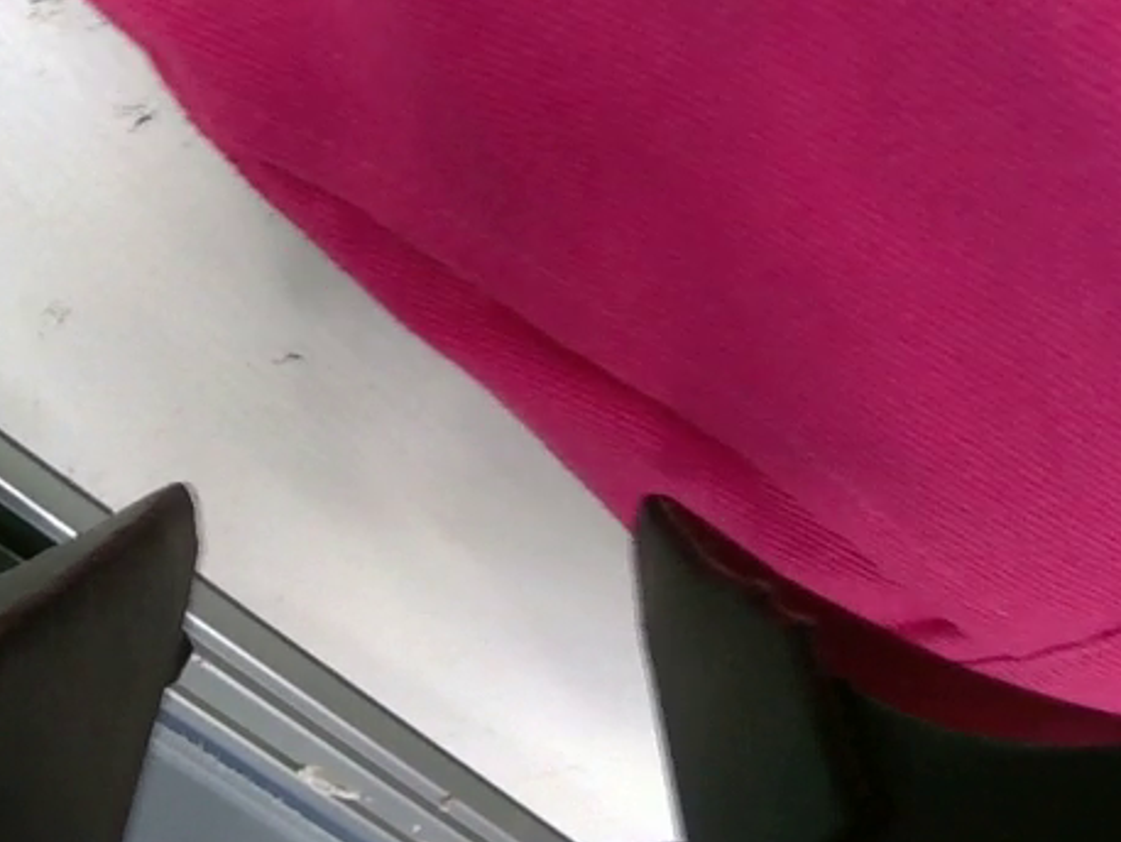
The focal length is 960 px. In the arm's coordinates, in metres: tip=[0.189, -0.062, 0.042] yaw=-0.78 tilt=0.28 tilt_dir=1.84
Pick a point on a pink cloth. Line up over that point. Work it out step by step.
Pink cloth: at (774, 121)
Going straight down, the gripper lands at: (449, 370)
Gap right in the image ≈ 0.043 m
Gap up in the image ≈ 0.057 m
Image right, in the arm's axes = (cos(yaw), sin(yaw)) = (cos(-0.78), sin(-0.78)) = (0.711, -0.703)
Image up, in the arm's axes = (-sin(yaw), cos(yaw)) = (0.703, 0.711)
Move = gap right × image right + gap up × image up = 0.043 × (0.711, -0.703) + 0.057 × (0.703, 0.711) = (0.071, 0.010) m
New position = tip + move = (0.189, -0.062) + (0.071, 0.010) = (0.260, -0.052) m
Length of the move = √(0.071² + 0.010²) = 0.072 m
Lined up before moving (within 0.02 m)? 0.072 ≥ 0.02, so no
